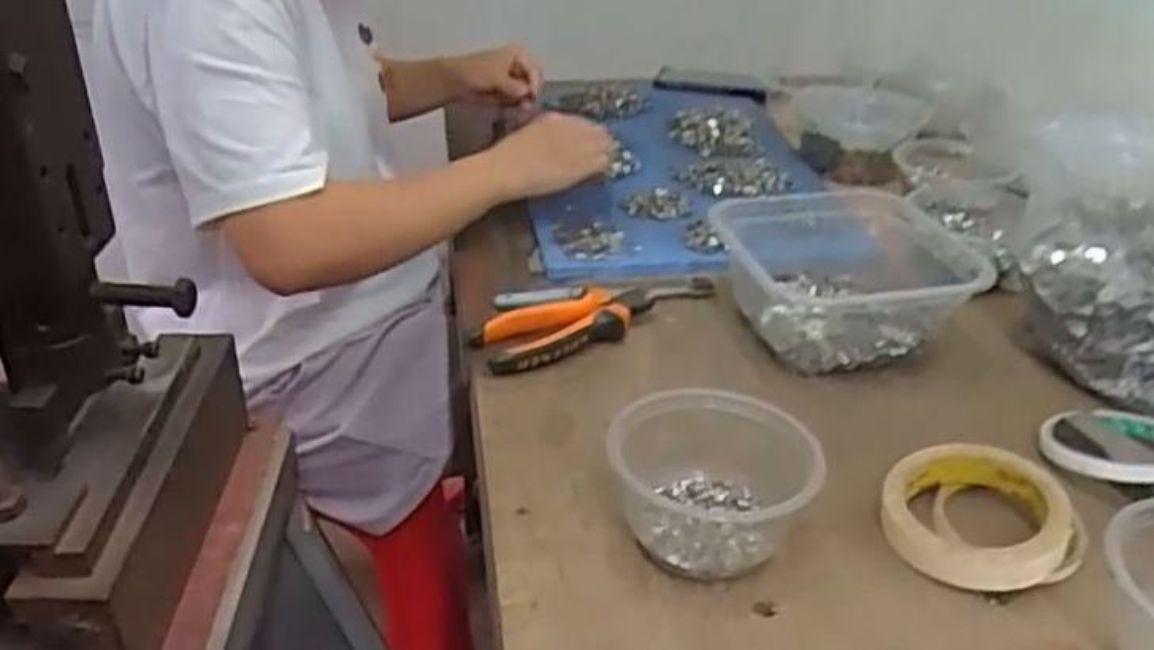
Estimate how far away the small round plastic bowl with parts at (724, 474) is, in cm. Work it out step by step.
Edges: (609, 461), (826, 463)
Real size across the line of sight ≈ 12.3 cm
Size in pixels = √((826 − 609)² + (463 − 461)²) = 217 px
Focal length ≈ 970 px
Depth = focal length × real size / size in pixels = 970 × 12.3 / 217 = 55.0 cm
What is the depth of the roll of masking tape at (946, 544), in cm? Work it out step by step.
Edges: (881, 526), (1084, 526)
Real size across the line of sight ≈ 11.6 cm
Size in pixels = 1084 − 881 = 203 px
Depth = focal length × real size / size in pixels = 970 × 11.6 / 203 = 55.4 cm
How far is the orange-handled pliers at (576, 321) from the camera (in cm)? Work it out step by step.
Edges: (473, 347), (712, 284)
Real size across the line of sight ≈ 19.0 cm
Size in pixels = √((712 − 473)² + (347 − 284)²) = 247 px
Depth = focal length × real size / size in pixels = 970 × 19.0 / 247 = 74.6 cm
